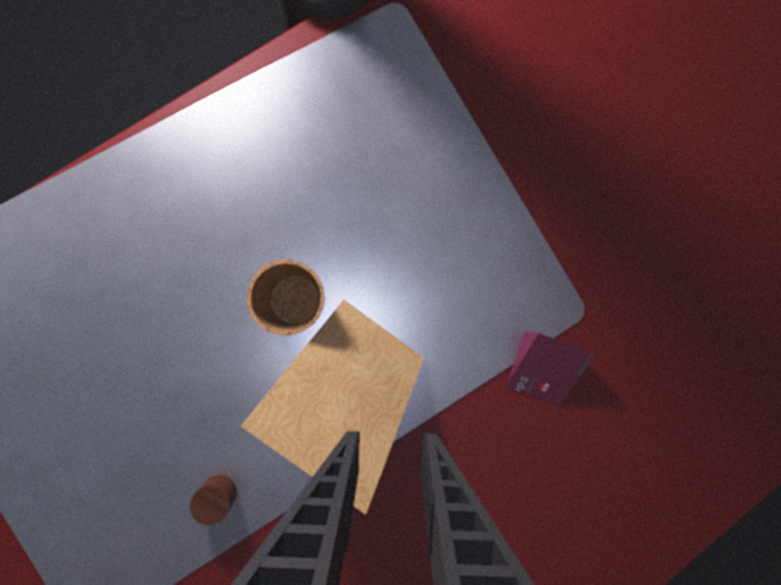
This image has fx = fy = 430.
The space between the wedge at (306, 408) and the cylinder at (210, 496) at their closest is 8 centimeters.
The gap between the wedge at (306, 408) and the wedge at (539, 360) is 7 centimeters.
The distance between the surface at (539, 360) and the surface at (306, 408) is 19 centimeters.
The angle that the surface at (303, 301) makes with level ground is 0 deg.
